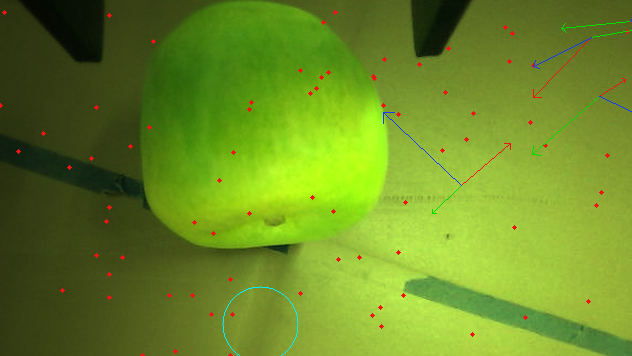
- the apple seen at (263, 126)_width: 76mm.
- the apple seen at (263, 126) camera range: 138mm.
